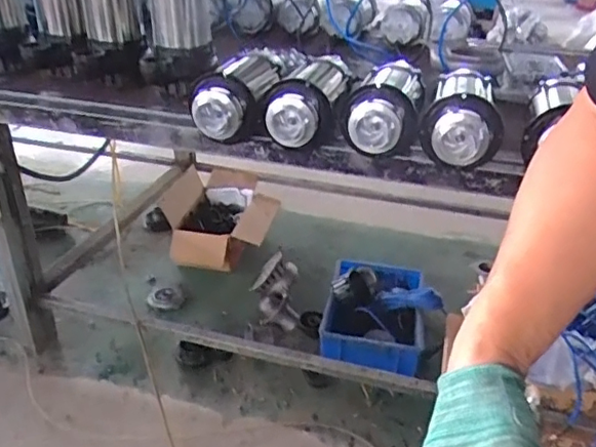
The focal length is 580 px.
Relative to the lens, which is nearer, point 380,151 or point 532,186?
point 532,186

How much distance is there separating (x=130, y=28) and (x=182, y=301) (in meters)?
1.06

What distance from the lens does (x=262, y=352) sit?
156.5 cm

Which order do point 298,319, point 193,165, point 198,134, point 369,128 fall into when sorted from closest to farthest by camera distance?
point 369,128 → point 198,134 → point 298,319 → point 193,165

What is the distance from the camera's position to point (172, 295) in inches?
81.81

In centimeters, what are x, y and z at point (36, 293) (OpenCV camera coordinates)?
(-75.0, 20.1, 167.3)

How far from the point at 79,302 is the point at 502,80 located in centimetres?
139.3

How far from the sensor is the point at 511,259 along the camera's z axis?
41.4 centimetres

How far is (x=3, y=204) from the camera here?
5.242 feet

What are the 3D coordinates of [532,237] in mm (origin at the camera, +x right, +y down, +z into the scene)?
(166, 10, 412)

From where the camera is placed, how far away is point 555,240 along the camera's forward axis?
407 mm

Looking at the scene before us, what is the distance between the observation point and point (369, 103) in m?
1.05

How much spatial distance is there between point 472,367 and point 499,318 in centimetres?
4.0

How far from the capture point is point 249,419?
160.5 centimetres

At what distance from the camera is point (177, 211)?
2.18 metres

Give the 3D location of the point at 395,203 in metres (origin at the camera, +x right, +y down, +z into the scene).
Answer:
(0.443, -0.091, 2.652)

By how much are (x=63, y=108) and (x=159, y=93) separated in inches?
9.60

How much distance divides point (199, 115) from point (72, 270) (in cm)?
102.9

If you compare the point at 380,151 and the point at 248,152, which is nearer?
the point at 380,151

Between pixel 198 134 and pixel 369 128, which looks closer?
pixel 369 128

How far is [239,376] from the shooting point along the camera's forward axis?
172.0 centimetres

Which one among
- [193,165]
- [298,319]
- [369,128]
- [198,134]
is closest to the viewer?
[369,128]

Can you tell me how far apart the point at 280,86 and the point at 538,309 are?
31.43 inches
